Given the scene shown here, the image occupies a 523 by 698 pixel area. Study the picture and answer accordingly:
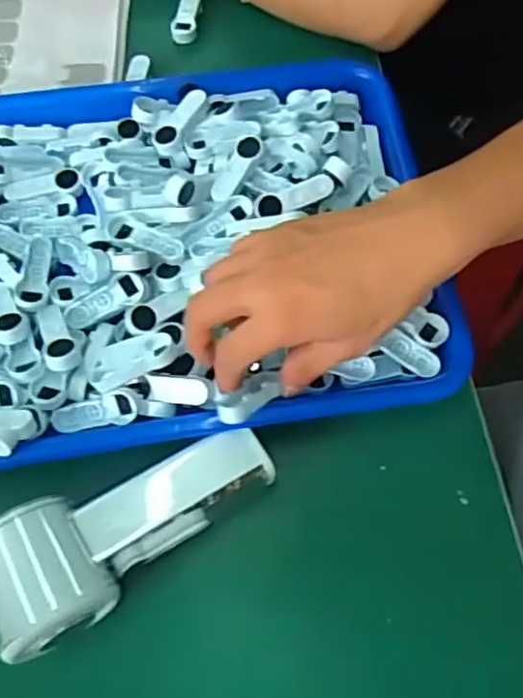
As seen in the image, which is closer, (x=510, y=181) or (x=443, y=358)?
(x=510, y=181)

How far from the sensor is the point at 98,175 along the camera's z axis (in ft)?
1.350

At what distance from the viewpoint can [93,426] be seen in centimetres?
35.0

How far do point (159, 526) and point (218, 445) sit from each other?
5.0 centimetres

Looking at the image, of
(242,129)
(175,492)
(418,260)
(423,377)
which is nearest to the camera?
(418,260)

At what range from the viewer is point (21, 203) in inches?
15.76

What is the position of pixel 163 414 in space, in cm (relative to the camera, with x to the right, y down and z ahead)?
(-5.4, 3.6, 34.7)

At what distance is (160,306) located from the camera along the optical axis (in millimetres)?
374

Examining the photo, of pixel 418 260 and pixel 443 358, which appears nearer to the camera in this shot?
pixel 418 260

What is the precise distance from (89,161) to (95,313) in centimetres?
11.0

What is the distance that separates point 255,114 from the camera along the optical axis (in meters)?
0.423

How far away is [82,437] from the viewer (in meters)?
0.333

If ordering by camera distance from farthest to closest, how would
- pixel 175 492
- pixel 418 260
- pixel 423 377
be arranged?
1. pixel 423 377
2. pixel 175 492
3. pixel 418 260

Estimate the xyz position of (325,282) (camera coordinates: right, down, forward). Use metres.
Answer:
(0.029, -0.031, 0.290)

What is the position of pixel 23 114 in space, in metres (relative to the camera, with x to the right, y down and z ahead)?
(-0.159, -0.157, 0.415)

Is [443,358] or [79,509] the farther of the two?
[443,358]

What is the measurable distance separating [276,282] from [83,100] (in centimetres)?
22.0

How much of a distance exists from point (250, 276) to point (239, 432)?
0.084m

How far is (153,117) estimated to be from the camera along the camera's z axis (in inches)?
16.11

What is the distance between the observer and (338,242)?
0.295 m

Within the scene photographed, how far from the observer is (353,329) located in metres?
0.302

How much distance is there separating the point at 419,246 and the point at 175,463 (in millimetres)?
164

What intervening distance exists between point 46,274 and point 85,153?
93 mm
